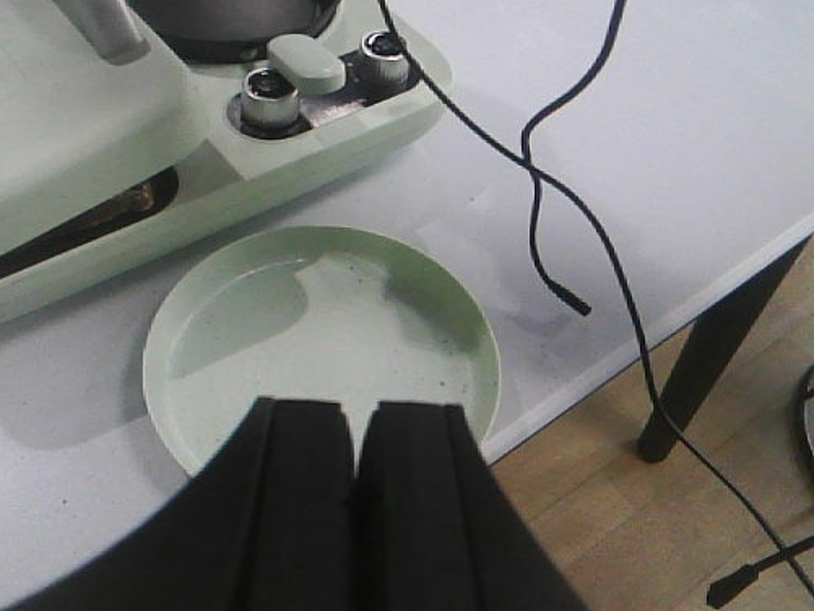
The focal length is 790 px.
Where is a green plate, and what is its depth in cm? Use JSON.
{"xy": [343, 314], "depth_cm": 45.5}
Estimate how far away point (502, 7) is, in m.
0.678
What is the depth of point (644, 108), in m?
0.606
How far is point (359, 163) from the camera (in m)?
0.497
